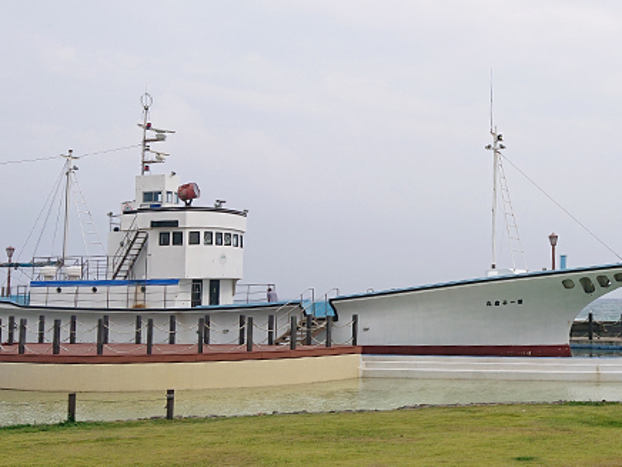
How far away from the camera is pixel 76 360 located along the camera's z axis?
22.3 m

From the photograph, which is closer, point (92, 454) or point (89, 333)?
point (92, 454)

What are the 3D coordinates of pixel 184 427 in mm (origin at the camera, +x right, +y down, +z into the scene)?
(-2103, 3233, 13166)

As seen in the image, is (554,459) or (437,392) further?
(437,392)

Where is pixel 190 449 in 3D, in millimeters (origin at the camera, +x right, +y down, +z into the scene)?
(-1632, 2916, 10691)

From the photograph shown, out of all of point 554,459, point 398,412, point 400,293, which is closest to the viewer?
point 554,459

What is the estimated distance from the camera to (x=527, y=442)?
10319 millimetres

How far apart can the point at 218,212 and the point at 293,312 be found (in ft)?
15.5

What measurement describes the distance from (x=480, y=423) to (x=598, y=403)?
3.59m

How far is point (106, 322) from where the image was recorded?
2644 cm

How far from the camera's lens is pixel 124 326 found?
2774 cm

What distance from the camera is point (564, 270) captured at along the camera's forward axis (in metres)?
24.0

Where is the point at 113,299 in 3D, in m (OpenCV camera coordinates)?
(-7.06, 2.35, 28.40)

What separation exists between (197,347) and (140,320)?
362cm

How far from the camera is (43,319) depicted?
27.0 meters

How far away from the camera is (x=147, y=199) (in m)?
30.8

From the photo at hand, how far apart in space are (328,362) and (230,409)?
6000 mm

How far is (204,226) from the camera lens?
1101 inches

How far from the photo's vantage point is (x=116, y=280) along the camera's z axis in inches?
1117

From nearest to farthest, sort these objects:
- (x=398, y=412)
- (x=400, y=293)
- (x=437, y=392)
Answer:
(x=398, y=412), (x=437, y=392), (x=400, y=293)

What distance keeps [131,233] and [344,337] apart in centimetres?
882

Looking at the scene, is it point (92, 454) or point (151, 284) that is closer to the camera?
point (92, 454)

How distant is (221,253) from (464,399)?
1173 centimetres
